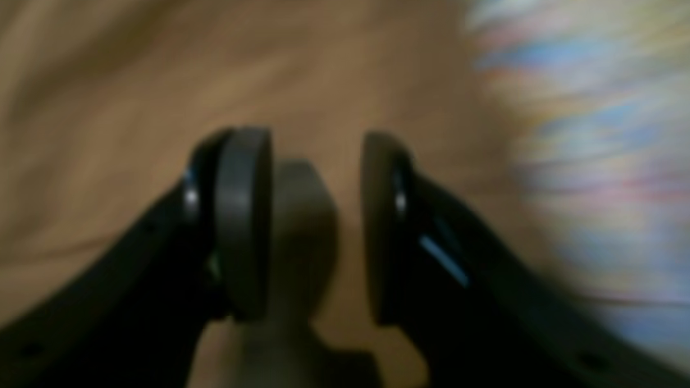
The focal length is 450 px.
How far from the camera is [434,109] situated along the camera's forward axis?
0.457ft

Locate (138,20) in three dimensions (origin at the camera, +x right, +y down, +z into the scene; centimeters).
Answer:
(-7.1, -5.9, 14.8)

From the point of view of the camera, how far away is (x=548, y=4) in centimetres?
14.3

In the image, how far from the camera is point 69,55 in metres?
0.15

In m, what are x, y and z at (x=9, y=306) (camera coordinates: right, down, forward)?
(-0.109, 0.036, 0.136)

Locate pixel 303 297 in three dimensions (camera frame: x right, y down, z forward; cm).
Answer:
(-1.3, 3.1, 13.3)

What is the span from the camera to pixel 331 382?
0.13m

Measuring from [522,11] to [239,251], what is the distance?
0.12 meters

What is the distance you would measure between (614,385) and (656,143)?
103mm

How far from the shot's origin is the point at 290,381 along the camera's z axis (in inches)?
5.02

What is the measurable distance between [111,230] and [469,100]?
11.9cm

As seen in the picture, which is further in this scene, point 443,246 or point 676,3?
point 676,3

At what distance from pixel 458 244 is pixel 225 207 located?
4.2cm

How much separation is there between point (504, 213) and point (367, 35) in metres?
0.07

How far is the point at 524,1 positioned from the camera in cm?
14.4

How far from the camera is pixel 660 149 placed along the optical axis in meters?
0.13

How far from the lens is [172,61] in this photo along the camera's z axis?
0.15 m

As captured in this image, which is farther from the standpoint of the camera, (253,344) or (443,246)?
(253,344)

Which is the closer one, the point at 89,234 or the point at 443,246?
the point at 443,246

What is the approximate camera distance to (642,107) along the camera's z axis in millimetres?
135

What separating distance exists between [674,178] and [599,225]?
24mm
